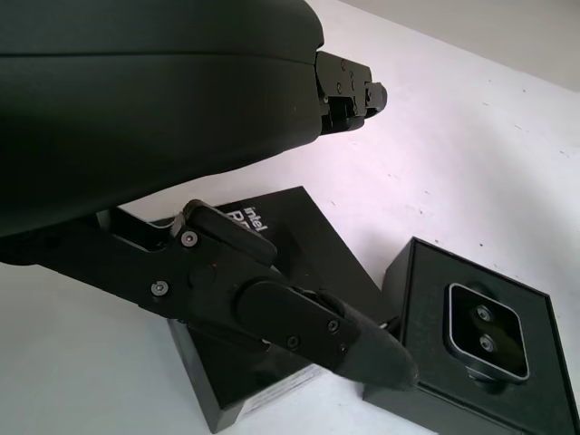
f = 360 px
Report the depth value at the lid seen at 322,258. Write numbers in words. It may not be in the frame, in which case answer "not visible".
one hundred seventy millimetres

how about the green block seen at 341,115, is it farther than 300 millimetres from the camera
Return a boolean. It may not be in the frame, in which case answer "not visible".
not visible

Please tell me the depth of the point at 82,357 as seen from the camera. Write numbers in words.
one hundred fifty millimetres

